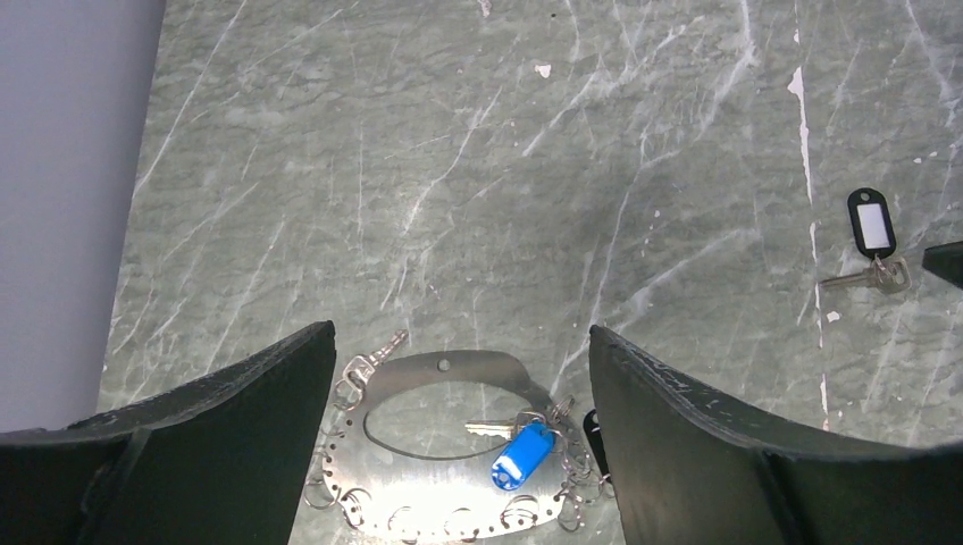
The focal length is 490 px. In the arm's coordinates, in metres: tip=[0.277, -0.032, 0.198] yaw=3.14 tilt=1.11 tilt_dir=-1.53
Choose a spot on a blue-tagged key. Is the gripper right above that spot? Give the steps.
Blue-tagged key: at (529, 447)
Spot straight below the gripper: (495, 362)
Offset right in the picture ≈ 0.021 m
Offset up in the picture ≈ -0.055 m
Picture right, in the arm's axes = (cos(yaw), sin(yaw)) = (cos(3.14), sin(3.14)) = (-1.000, 0.002)
Picture up, in the arm's axes = (-sin(yaw), cos(yaw)) = (-0.002, -1.000)
Move = offset right * picture right + offset up * picture up = 0.021 * (-1.000, 0.002) + (-0.055) * (-0.002, -1.000) = (-0.021, 0.055) m
Goal = tip + move = (0.277, -0.032) + (-0.021, 0.055) = (0.256, 0.023) m
Length of the move = sqrt((-0.021)^2 + 0.055^2) = 0.059 m
Lined up (within 0.02 m)? 0.059 >= 0.02, so no
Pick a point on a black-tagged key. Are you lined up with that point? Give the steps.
Black-tagged key: at (871, 220)
Spot straight below the gripper: (495, 362)
Offset right in the picture ≈ 0.247 m
Offset up in the picture ≈ 0.089 m
Picture right, in the arm's axes = (cos(yaw), sin(yaw)) = (cos(3.14), sin(3.14)) = (-1.000, 0.002)
Picture up, in the arm's axes = (-sin(yaw), cos(yaw)) = (-0.002, -1.000)
Move = offset right * picture right + offset up * picture up = 0.247 * (-1.000, 0.002) + 0.089 * (-0.002, -1.000) = (-0.247, -0.089) m
Goal = tip + move = (0.277, -0.032) + (-0.247, -0.089) = (0.030, -0.121) m
Length of the move = sqrt((-0.247)^2 + (-0.089)^2) = 0.263 m
Lined up (within 0.02 m)? 0.263 >= 0.02, so no
